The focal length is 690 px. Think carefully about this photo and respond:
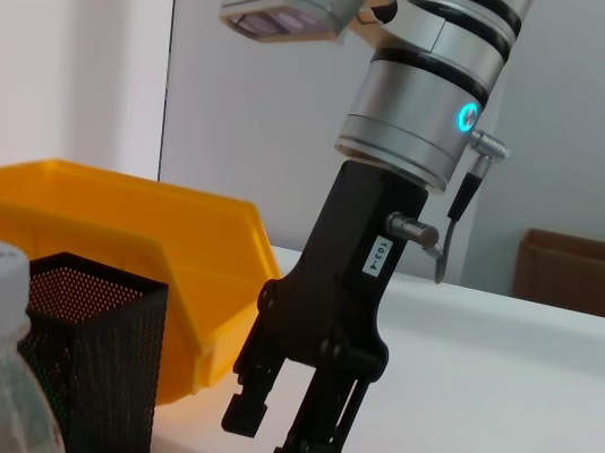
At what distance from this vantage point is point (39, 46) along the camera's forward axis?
0.589 metres

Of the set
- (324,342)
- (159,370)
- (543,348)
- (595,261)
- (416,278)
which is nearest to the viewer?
(324,342)

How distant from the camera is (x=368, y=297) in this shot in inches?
12.39

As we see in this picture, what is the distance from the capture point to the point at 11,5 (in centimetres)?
54.2

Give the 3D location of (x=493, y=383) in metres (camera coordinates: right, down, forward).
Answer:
(0.155, 0.128, 0.563)

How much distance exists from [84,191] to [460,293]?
16.79 inches

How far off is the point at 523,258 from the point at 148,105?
226.5cm

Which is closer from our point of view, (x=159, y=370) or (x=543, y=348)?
(x=159, y=370)

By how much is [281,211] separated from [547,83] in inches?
92.00

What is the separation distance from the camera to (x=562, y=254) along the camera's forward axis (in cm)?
260.9

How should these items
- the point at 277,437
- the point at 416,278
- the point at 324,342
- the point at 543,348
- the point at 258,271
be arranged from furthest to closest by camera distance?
1. the point at 416,278
2. the point at 543,348
3. the point at 258,271
4. the point at 277,437
5. the point at 324,342

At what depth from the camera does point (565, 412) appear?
1.747 ft

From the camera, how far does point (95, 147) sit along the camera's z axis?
2.347 ft

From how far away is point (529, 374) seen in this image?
591mm

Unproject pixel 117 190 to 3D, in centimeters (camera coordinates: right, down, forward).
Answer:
(-14.6, -2.8, 54.5)

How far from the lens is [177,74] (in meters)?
0.840

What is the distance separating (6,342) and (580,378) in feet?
1.791

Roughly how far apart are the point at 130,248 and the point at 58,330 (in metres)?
0.107

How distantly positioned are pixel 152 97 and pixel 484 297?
0.445 metres

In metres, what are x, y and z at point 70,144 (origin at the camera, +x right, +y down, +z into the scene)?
(-0.223, -0.079, 0.668)

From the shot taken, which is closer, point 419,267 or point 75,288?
point 75,288

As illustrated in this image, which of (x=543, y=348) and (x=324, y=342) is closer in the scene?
(x=324, y=342)

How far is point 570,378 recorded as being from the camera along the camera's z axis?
59.7 centimetres
